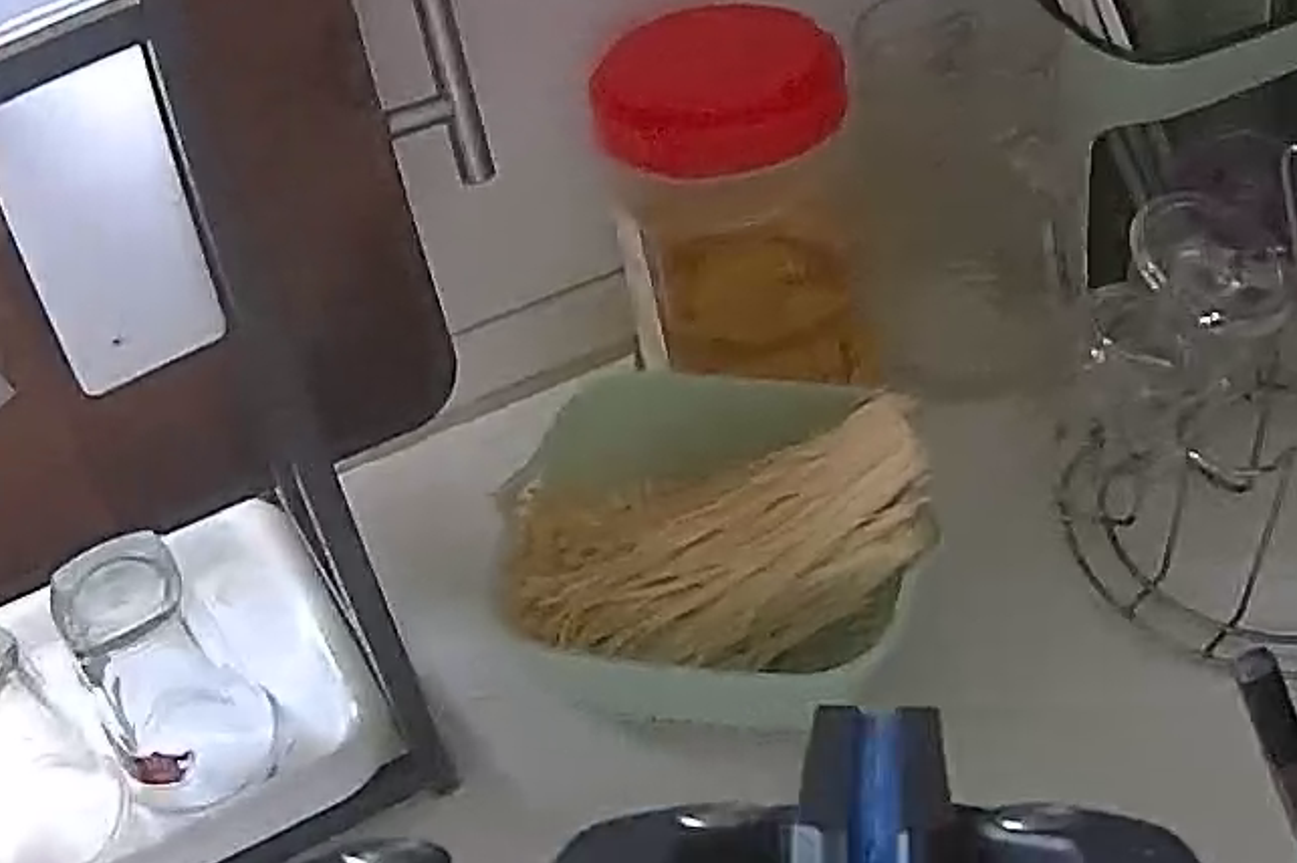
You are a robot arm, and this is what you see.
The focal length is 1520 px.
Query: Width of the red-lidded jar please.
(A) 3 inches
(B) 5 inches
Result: (A)
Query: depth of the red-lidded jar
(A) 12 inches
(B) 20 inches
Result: (B)
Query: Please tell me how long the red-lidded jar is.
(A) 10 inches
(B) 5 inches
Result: (B)
